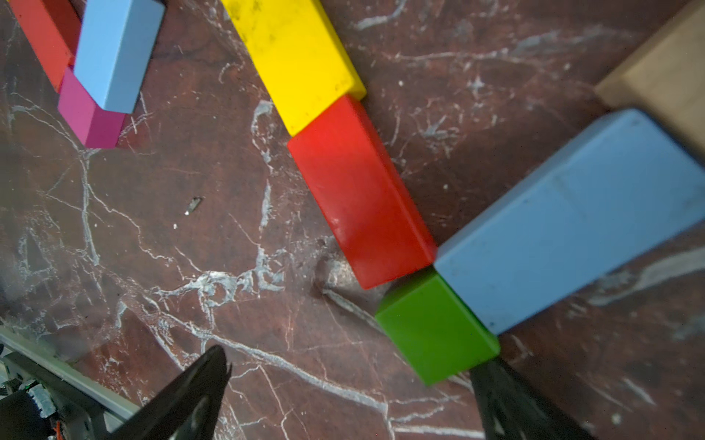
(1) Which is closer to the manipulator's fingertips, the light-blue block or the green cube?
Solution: closer: the green cube
